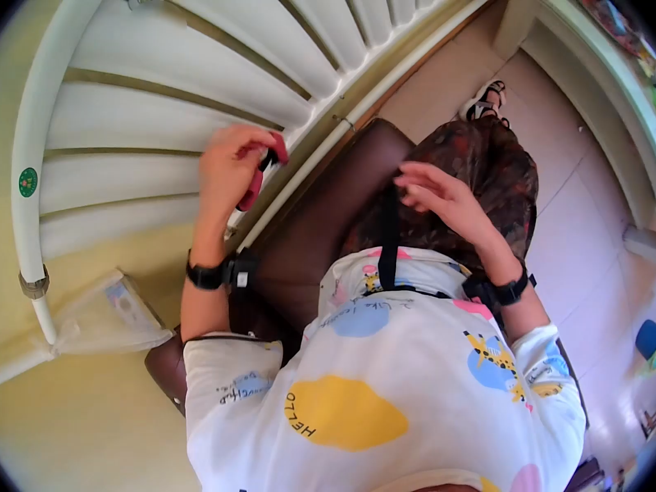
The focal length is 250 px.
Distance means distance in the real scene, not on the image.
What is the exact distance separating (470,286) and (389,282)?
125 millimetres

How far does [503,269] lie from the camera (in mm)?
266

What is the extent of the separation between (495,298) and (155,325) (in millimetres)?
645

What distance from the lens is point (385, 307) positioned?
0.277 metres

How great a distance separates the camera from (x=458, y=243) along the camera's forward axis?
402mm

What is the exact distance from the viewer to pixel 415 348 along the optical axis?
0.215 m

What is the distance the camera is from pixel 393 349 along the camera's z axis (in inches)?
8.46

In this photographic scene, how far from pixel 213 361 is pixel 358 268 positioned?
26.8 centimetres

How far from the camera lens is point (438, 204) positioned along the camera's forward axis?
285 millimetres

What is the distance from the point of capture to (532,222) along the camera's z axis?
420 millimetres

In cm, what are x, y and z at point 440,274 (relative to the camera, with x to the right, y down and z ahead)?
(18.5, 4.6, 38.5)

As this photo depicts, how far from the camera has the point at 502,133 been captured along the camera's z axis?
0.513 metres

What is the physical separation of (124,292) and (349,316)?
50.7 centimetres

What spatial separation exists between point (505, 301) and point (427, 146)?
0.297 metres

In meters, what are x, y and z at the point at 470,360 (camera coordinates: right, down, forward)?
(0.143, 0.114, 0.204)

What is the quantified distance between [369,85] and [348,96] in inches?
2.95

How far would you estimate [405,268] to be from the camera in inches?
15.20

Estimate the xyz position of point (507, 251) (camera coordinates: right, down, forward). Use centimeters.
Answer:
(23.1, 0.6, 26.6)
